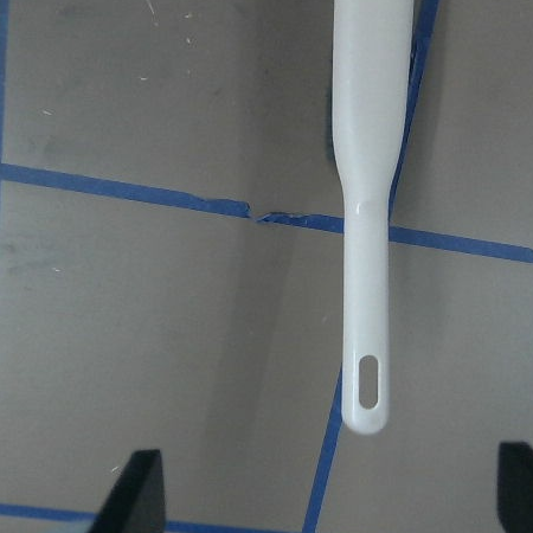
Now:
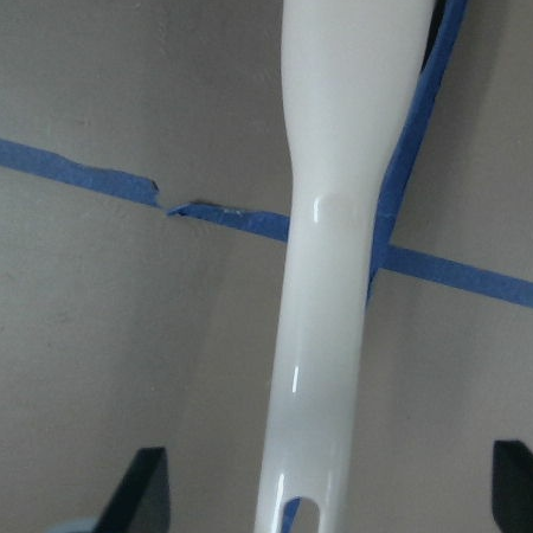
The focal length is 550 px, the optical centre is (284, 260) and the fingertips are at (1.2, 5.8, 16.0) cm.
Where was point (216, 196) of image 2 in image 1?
[284, 207]
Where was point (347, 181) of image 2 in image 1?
[373, 195]
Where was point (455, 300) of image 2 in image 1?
[431, 255]
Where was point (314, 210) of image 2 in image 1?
[357, 211]
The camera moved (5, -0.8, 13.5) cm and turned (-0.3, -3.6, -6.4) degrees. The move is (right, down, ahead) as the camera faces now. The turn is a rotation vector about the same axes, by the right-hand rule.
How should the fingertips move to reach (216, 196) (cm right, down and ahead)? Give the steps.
Same point in image 1: (284, 207)
Lens distortion: small
With the camera's turn undone = (284, 207) rotated by (0.3, 3.6, 6.4) degrees = (325, 206)
Shift in x = 325 - 216 = 109 px
Pixels from centre = 325 - 284 = 41 px
Depth = (focal length * move right - pixels from centre * move ahead) / shift = (550 * 5 - 41 * 13.5) / 109 = (2750 - 553.5) / 109 = 2196.5 / 109 = 20.2 cm
Right of the camera = (x - centre x) * depth / focal length = (216 - 284) * 20.2 / 550 = -2.5 cm
Down from the camera = (y - centre y) * depth / focal length = (196 - 260) * 20.2 / 550 = -2.4 cm
From the fingertips = (right, down, depth) - fingertips = (-2.5, -2.4, 20.2) - (1.2, 5.8, 16.0) = (-3.7, -8.2, 4.2) cm
Would the fingertips close on that exact spot? no
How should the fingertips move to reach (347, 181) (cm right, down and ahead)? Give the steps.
Same point in image 1: (373, 195)
Lens distortion: small
With the camera's turn undone = (373, 195) rotated by (0.3, 3.6, 6.4) degrees = (416, 204)
Shift in x = 416 - 347 = 69 px
Pixels from centre = 416 - 284 = 132 px
Depth = (focal length * move right - pixels from centre * move ahead) / shift = (550 * 5 - 132 * 13.5) / 69 = (2750 - 1782) / 69 = 968 / 69 = 14.0 cm
Right of the camera = (x - centre x) * depth / focal length = (347 - 284) * 14.0 / 550 = 1.6 cm
Down from the camera = (y - centre y) * depth / focal length = (181 - 260) * 14.0 / 550 = -2.0 cm
From the fingertips = (right, down, depth) - fingertips = (1.6, -2.0, 14.0) - (1.2, 5.8, 16.0) = (0.4, -7.8, -2.0) cm
Would the fingertips close on that exact spot? no
